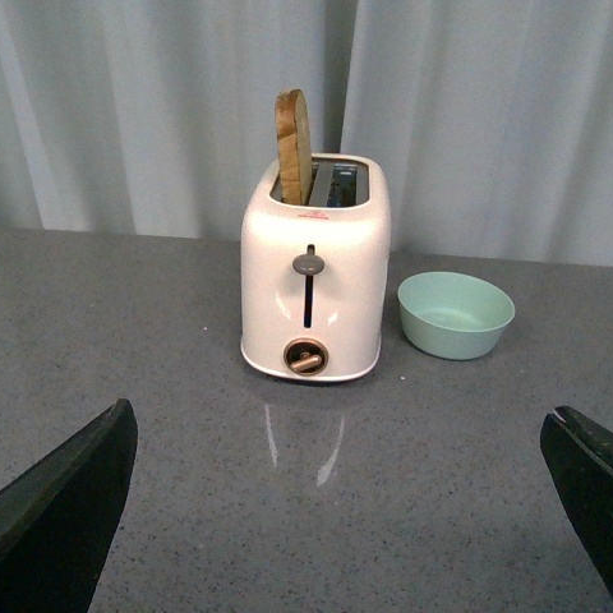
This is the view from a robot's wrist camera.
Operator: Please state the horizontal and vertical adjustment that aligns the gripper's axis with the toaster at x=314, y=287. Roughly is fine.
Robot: right: 0.01 m / down: 0.12 m
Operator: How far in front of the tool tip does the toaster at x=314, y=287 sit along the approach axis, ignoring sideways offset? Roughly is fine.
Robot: 0.29 m
